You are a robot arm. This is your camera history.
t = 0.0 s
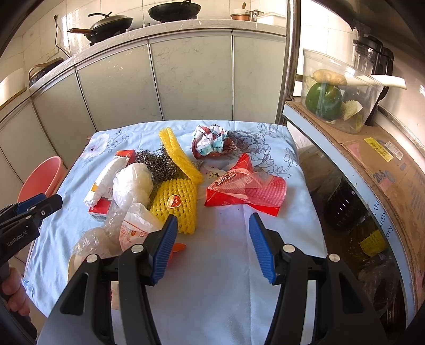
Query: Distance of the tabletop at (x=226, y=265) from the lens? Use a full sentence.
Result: The distance from the camera to the tabletop at (x=226, y=265) is 0.161 meters.
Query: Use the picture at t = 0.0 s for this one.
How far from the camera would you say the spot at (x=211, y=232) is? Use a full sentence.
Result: Seen from the camera, the spot at (x=211, y=232) lies at a depth of 0.190 meters.
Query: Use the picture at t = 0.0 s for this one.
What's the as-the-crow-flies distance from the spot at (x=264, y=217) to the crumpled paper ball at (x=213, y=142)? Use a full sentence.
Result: The distance of the spot at (x=264, y=217) from the crumpled paper ball at (x=213, y=142) is about 0.137 meters.
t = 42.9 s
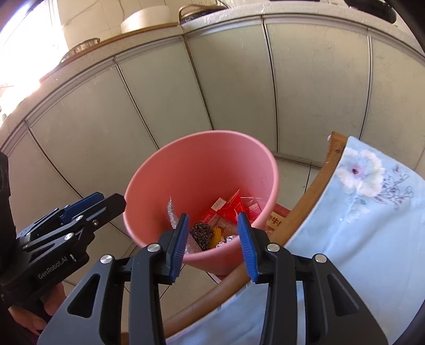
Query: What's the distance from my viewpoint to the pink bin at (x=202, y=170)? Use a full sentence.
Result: Looking through the camera, the pink bin at (x=202, y=170) is about 0.329 meters away.
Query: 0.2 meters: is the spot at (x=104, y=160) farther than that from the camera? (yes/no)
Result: Yes.
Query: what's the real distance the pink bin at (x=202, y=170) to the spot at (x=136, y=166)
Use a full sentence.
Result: The actual distance between the pink bin at (x=202, y=170) and the spot at (x=136, y=166) is close to 0.376 meters.
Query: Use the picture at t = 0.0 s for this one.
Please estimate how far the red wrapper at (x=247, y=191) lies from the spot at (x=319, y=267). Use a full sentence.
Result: The actual distance between the red wrapper at (x=247, y=191) and the spot at (x=319, y=267) is close to 0.131 meters.
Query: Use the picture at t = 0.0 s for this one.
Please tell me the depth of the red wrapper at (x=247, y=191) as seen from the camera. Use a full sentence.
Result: The red wrapper at (x=247, y=191) has a depth from the camera of 0.189 meters.
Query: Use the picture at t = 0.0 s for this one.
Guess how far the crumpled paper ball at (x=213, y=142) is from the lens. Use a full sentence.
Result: From where the picture was taken, the crumpled paper ball at (x=213, y=142) is about 0.255 meters away.
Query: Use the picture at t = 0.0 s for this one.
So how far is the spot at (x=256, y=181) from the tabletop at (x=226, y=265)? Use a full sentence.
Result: The distance separating the spot at (x=256, y=181) and the tabletop at (x=226, y=265) is roughly 0.105 meters.
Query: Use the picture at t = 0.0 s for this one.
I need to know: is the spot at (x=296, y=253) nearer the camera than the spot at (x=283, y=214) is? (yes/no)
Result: Yes.
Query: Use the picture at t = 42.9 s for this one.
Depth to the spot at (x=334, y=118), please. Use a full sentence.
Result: The camera is separated from the spot at (x=334, y=118) by 0.492 meters.
